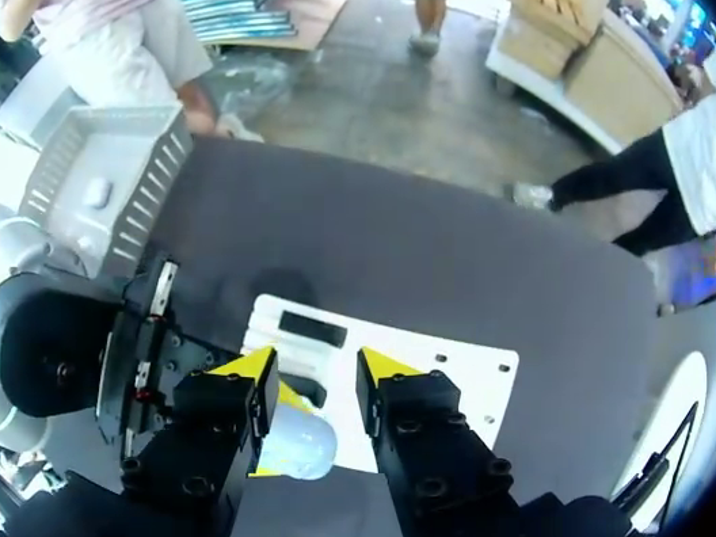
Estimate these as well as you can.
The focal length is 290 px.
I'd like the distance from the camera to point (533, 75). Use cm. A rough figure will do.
106 cm
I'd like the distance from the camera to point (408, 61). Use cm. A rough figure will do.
127 cm
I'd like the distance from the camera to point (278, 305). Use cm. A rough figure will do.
28 cm
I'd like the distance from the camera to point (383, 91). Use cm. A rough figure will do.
121 cm
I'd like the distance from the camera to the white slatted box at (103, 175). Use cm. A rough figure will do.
31 cm
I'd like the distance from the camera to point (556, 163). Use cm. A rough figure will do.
114 cm
